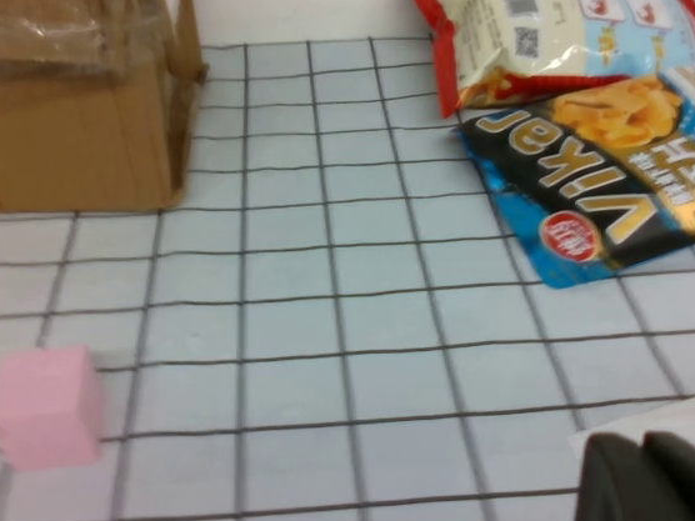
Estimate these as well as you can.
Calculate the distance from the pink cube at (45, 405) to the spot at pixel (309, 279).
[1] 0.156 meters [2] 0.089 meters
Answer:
1
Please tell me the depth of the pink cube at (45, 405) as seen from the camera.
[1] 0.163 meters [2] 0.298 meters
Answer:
2
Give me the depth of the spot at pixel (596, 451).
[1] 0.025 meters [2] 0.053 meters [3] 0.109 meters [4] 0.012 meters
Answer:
3
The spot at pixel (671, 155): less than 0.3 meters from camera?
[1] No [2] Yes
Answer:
1
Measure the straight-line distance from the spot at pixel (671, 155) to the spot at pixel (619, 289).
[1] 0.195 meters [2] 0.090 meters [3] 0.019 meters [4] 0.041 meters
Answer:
2
